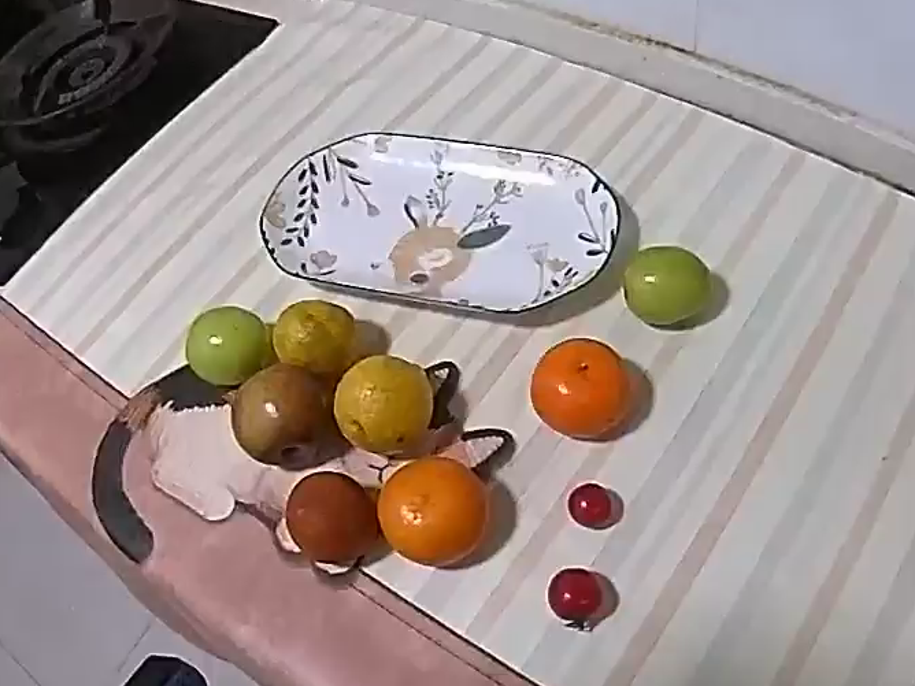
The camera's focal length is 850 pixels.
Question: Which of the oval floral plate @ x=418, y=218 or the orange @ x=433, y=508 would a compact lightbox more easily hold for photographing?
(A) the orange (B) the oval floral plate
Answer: (A) the orange

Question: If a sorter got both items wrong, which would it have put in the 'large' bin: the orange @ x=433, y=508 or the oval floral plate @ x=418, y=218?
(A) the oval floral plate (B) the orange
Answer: (B) the orange

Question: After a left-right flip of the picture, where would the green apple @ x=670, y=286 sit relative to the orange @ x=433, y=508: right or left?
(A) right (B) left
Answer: (B) left

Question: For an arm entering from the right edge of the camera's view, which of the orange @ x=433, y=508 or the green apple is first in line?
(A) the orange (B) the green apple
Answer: (B) the green apple

